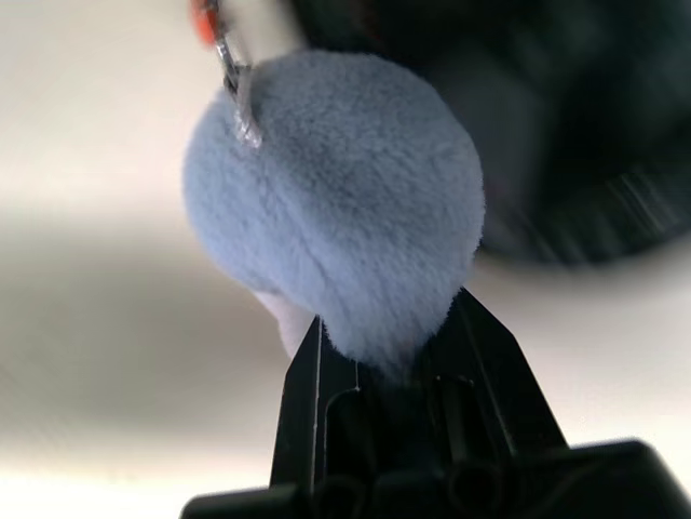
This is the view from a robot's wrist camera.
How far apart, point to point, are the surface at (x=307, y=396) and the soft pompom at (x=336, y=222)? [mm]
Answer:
The soft pompom at (x=336, y=222) lies at a distance from the surface at (x=307, y=396) of about 26 millimetres.
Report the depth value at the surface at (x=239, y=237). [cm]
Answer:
From the lens, the surface at (x=239, y=237) is about 6.7 centimetres away.
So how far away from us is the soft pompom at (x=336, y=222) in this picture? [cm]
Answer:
The z-distance from the camera to the soft pompom at (x=336, y=222) is 6.3 centimetres.
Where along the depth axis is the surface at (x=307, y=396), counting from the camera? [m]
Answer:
In camera coordinates, the surface at (x=307, y=396) has a depth of 0.063 metres.
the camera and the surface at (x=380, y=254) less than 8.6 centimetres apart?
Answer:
yes
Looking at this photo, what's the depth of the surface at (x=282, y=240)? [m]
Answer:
The camera is separated from the surface at (x=282, y=240) by 0.065 metres.
